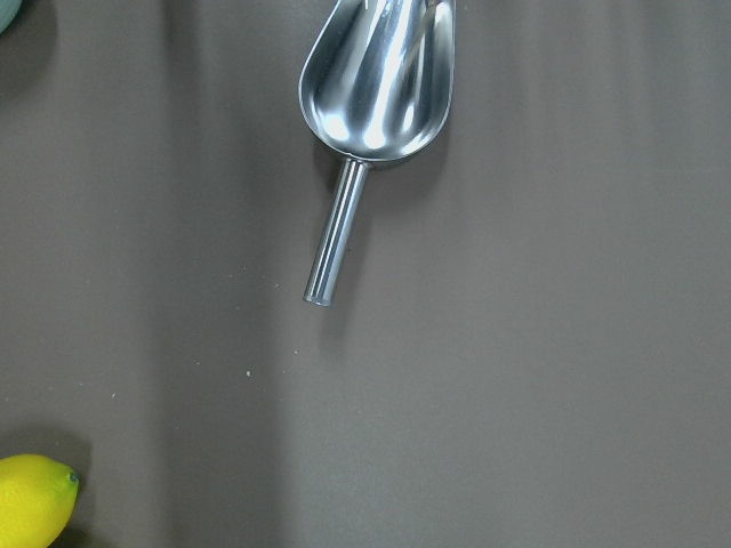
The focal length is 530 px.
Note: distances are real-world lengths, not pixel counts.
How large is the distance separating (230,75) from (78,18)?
11.8 cm

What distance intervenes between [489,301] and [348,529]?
0.640 ft

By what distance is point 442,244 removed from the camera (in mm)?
385

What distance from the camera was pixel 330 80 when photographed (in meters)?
0.355

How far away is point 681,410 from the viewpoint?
38.8 cm

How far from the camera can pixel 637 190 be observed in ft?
1.270

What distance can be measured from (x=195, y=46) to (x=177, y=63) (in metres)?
0.018

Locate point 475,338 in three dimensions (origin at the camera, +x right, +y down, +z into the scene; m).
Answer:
(0.079, 0.048, 0.386)

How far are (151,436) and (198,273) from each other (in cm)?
12.3

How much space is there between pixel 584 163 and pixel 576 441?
8.01 inches

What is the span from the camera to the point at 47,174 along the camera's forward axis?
38.2 cm

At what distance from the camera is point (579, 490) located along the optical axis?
38.7 centimetres

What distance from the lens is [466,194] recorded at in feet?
1.265

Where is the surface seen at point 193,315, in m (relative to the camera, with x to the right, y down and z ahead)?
(-0.126, 0.031, 0.383)

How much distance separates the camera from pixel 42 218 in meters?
0.382

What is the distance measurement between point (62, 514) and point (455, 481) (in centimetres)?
26.8

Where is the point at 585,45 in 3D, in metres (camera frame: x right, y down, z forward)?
(0.160, -0.167, 0.387)

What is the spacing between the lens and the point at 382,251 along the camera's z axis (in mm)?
385
